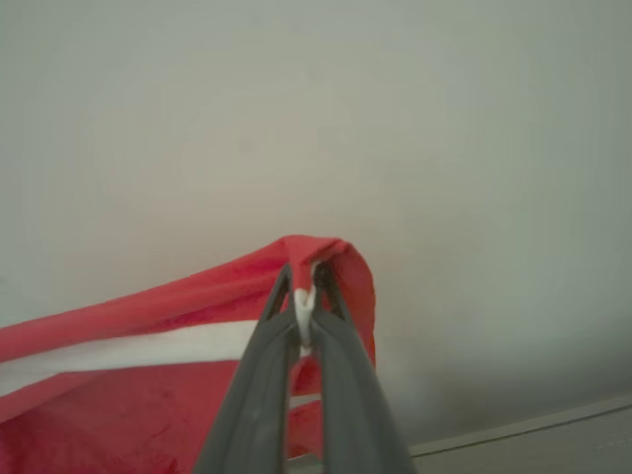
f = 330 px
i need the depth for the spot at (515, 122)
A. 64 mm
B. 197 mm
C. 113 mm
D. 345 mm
B

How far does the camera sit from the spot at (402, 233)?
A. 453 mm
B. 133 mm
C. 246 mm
C

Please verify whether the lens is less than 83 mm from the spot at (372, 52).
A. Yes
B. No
B

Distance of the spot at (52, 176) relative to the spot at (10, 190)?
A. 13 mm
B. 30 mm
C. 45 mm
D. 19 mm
C

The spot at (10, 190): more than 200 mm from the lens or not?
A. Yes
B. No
A

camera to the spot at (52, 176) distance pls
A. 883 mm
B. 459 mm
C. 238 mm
C

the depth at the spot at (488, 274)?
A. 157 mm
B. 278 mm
B

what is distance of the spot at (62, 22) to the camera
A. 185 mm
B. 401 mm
A

